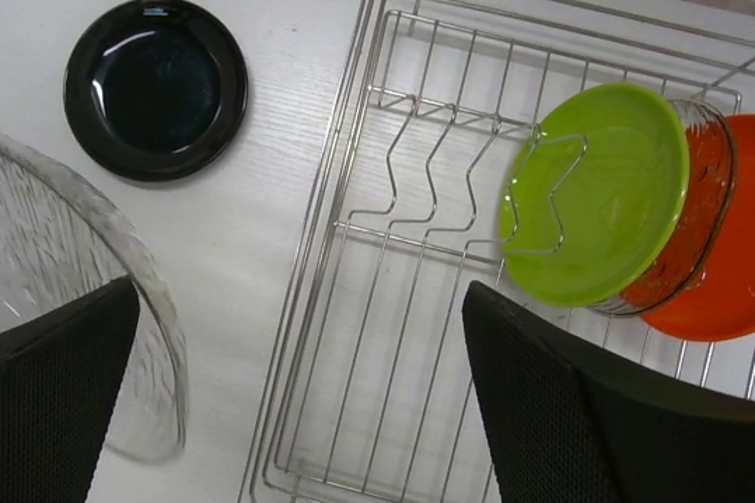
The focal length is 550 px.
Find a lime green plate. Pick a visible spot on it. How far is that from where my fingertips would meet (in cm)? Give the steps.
Where the fingertips would meet: at (299, 293), depth ≈ 14.9 cm
Lime green plate: at (619, 199), depth ≈ 33.1 cm
Ahead = object depth − fingertip depth = 33.1 − 14.9 = 18.2 cm
Right of the fingertips ≈ 18.7 cm
Down from the fingertips ≈ -3.7 cm
Total distance = √(ahead² + right² + down²) = √(18.2² + 18.7² + (-3.7)²) = 26.4 cm
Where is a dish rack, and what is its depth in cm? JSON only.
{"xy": [370, 465], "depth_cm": 43.6}
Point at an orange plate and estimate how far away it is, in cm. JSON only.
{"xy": [729, 307], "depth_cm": 32.6}
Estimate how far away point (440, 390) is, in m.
0.44
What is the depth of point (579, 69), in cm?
43.9
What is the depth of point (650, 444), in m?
0.07
